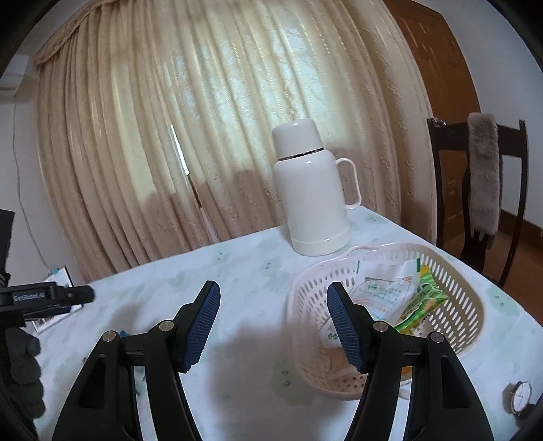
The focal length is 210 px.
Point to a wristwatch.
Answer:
[521, 395]

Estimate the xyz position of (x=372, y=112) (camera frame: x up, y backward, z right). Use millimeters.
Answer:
(565, -806, 484)

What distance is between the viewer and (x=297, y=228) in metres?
0.386

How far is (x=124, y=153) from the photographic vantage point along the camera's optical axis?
780mm

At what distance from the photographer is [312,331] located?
7.27 inches

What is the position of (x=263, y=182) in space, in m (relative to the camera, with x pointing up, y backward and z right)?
(0.203, -0.884, -0.039)

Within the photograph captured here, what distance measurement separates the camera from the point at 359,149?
88.7 cm

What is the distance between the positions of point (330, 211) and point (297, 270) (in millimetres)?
118

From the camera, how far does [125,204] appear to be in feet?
2.682

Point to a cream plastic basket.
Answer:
(451, 305)

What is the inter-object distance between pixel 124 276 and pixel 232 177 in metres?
0.612

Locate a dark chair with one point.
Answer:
(512, 142)

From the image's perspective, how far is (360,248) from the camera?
231 mm

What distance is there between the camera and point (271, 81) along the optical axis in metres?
0.772

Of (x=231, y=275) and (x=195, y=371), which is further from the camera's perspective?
(x=231, y=275)

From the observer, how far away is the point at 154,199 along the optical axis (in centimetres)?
91.0

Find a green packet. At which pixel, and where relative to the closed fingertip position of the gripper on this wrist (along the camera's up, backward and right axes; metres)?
(421, 302), offset (-0.023, -0.002, 0.121)

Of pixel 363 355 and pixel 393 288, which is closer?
pixel 363 355

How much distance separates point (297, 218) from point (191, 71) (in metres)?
0.838

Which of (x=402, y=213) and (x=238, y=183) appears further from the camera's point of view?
(x=402, y=213)

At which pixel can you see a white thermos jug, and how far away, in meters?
[314,190], 0.343 meters

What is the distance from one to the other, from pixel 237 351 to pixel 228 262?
0.249 metres
